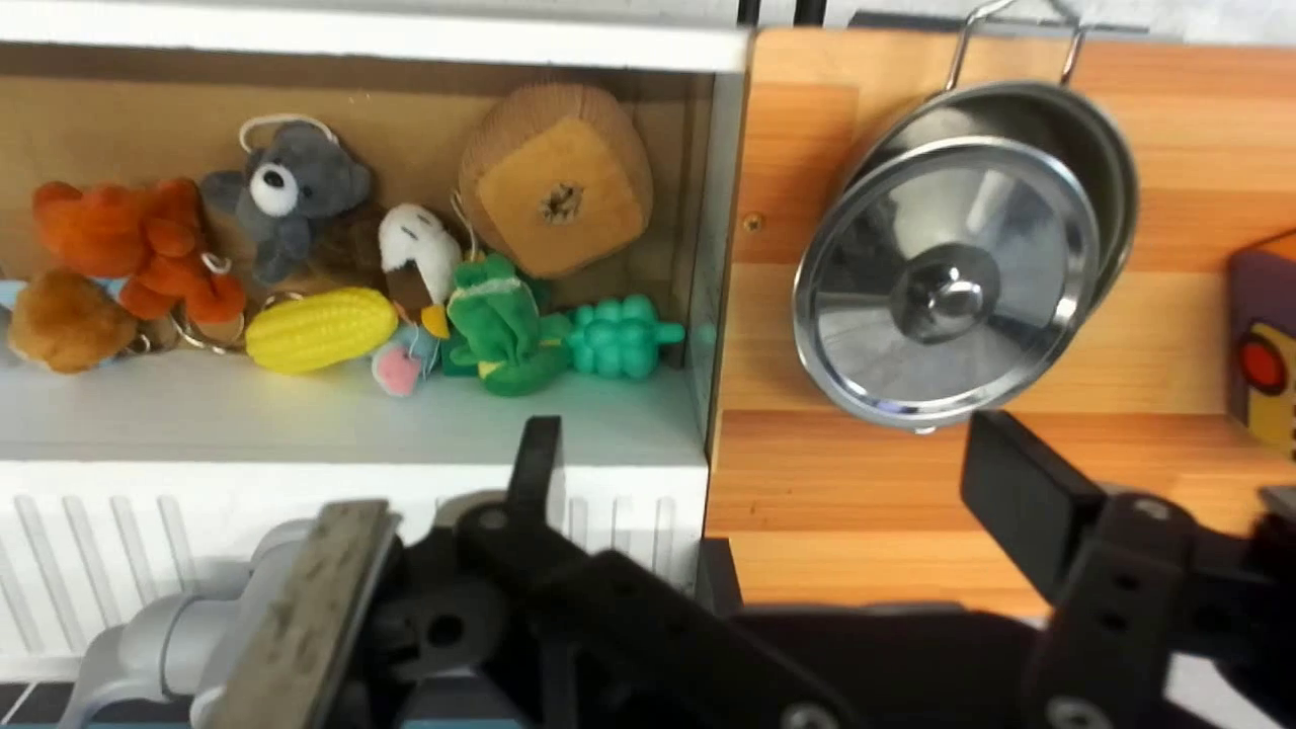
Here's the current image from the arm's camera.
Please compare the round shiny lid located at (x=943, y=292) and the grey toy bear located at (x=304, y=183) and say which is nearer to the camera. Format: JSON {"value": "round shiny lid"}
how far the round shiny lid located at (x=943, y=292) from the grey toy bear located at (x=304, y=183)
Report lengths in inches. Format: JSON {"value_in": 9.8}
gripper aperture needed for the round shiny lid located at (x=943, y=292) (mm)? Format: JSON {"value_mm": 102}
